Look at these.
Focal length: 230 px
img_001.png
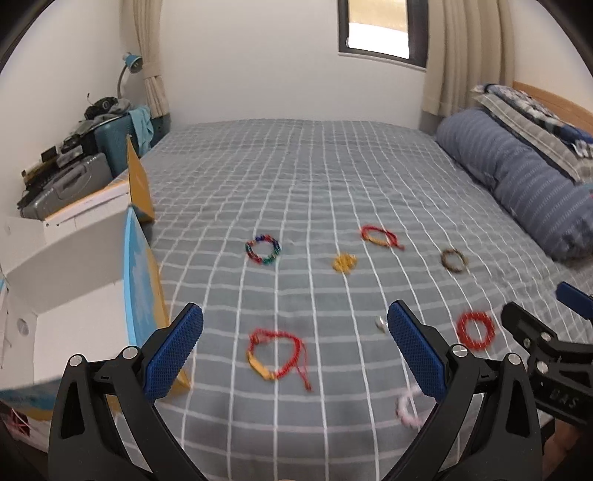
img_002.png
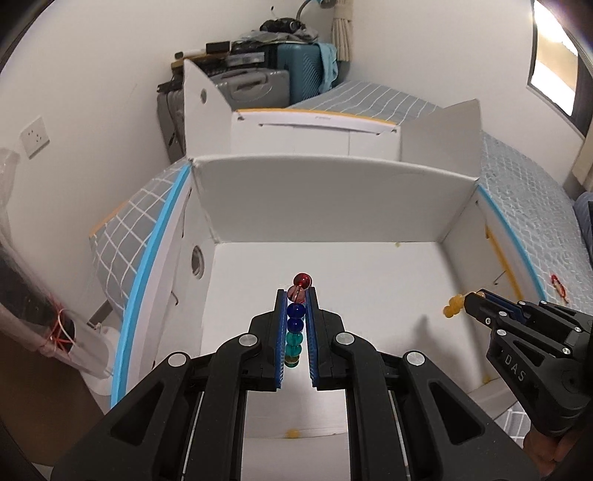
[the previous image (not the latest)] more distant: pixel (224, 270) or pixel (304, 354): Pixel (224, 270).
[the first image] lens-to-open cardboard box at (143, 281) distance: 218 mm.
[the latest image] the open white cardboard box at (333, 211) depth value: 248 mm.
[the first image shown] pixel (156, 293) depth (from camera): 261 mm.
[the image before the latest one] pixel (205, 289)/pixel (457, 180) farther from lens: Pixel (457, 180).
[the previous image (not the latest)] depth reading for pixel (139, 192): 341 mm.
